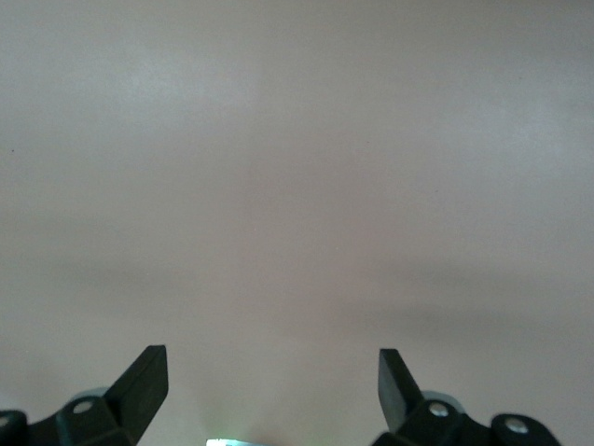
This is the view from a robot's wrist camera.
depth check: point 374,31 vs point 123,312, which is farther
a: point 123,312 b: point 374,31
a
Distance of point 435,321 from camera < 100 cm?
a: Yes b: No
a
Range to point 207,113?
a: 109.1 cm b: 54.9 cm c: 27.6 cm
b
